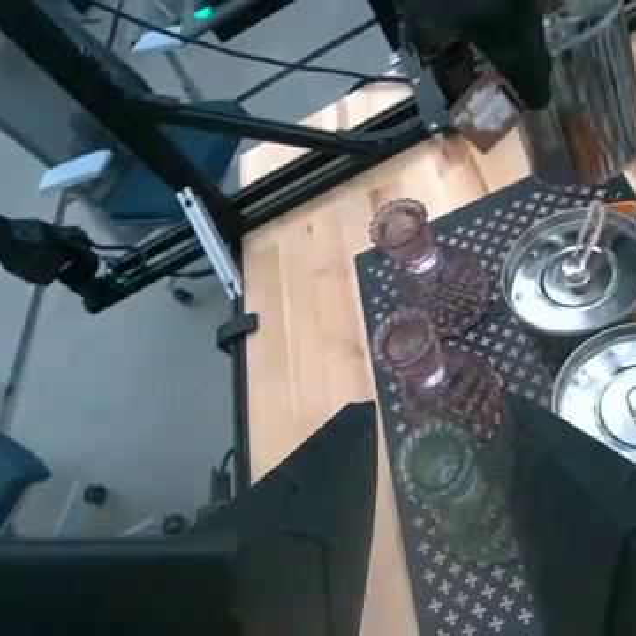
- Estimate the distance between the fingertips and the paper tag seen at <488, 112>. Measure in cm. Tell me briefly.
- Estimated at 26.6 cm.
